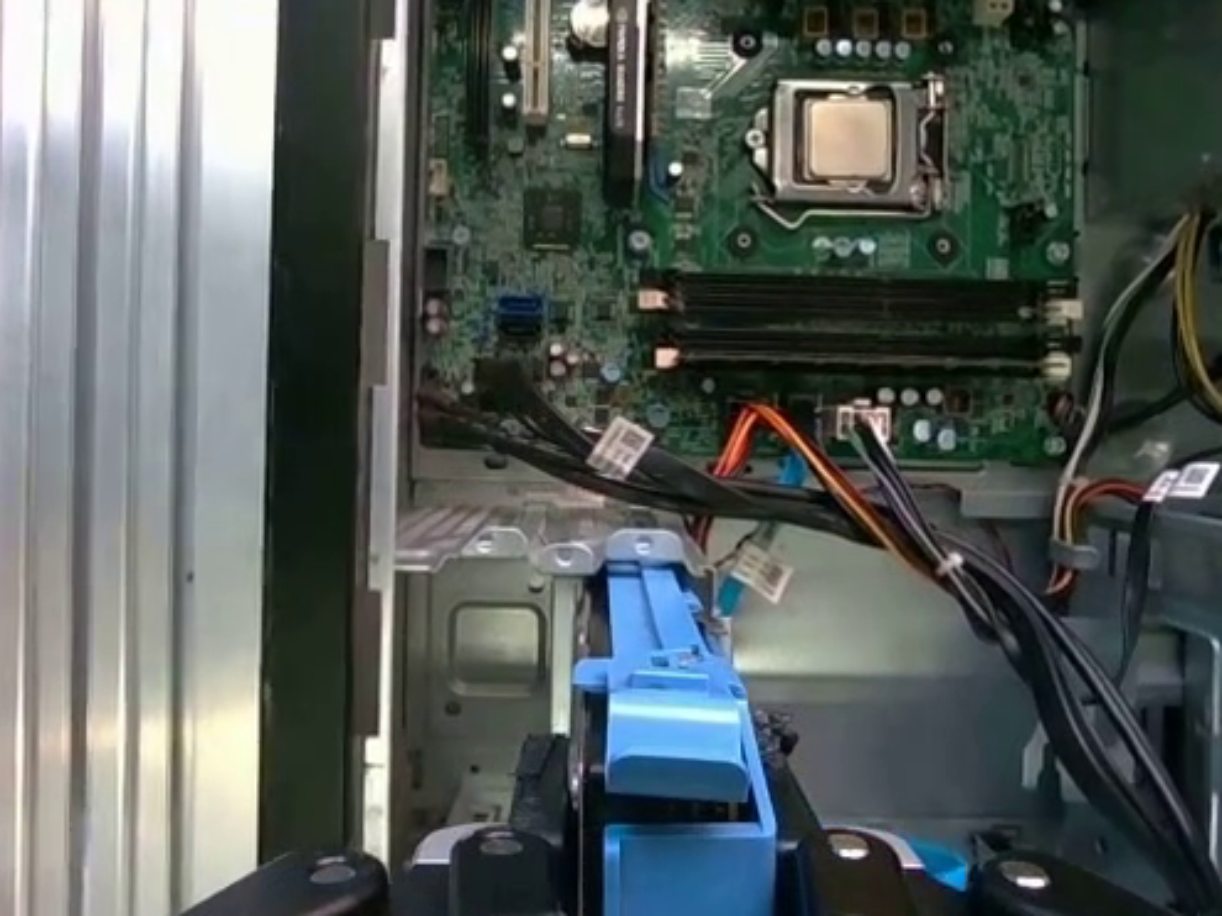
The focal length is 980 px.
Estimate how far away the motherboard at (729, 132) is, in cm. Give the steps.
Real size ≈ 24.6 cm
Endpoints: (425, 124), (1076, 142)
Size in the image = sqrt((1076 - 425)^2 + (142 - 124)^2) = 651 px
Distance = focal length * real size / size in the image = 980 * 24.6 / 651 = 37.0 cm
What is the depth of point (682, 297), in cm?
35.3
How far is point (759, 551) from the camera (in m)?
0.326
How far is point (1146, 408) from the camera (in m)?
0.372
